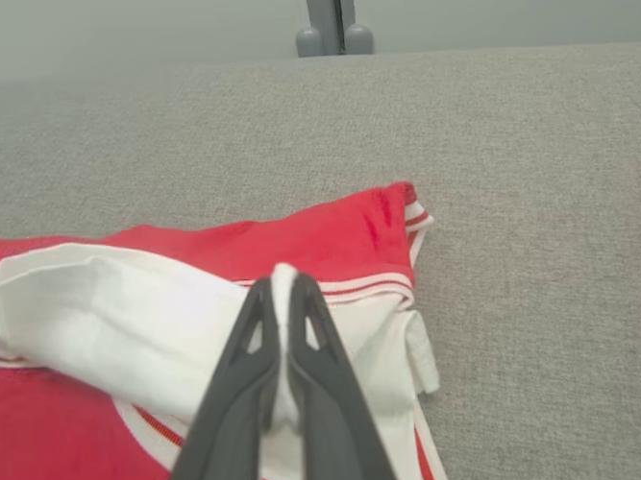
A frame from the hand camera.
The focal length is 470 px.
is the spot at (422, 243) closer than 20 inches to the camera
Return a boolean.
Answer:
true
Which of the spot at (583, 190) and the spot at (514, 350) is at the front, depth-wise?
Answer:
the spot at (514, 350)
Please report the distance between the lens and the spot at (224, 293). Answer in inches.
Answer:
4.9 inches
The spot at (622, 222) closer than the spot at (212, 5)? Return a boolean.
Answer:
true
Please estimate how far the spot at (583, 190) lies from the spot at (622, 222). Answer in inches.
Answer:
1.0 inches
Give the depth of the spot at (144, 66) relative to the camera. Answer in inches.
Answer:
30.0 inches
